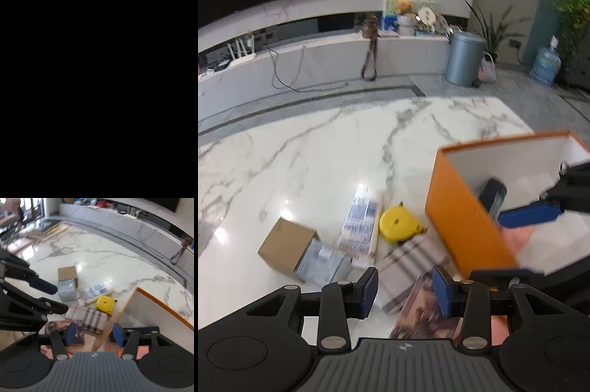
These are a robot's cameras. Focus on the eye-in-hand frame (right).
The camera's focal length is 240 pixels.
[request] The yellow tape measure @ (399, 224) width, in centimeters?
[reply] 5.2 cm
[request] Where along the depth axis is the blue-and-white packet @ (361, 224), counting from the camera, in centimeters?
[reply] 31.0 cm
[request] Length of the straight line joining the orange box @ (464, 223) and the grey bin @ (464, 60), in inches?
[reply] 63.1 in
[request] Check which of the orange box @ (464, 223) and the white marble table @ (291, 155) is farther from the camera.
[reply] the white marble table
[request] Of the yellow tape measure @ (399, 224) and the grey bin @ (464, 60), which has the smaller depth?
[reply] the yellow tape measure
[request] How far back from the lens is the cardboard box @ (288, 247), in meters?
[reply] 0.253 m
